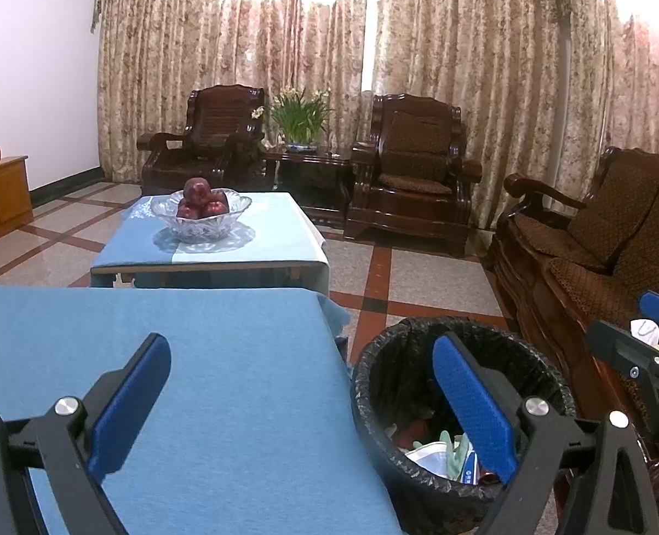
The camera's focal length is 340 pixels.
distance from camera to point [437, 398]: 57.2 centimeters
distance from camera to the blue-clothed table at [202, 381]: 42.3 centimeters
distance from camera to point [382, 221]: 211.4 centimeters
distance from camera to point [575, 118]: 204.2 centimeters
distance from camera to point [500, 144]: 242.2 centimeters
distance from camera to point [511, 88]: 224.8 centimeters
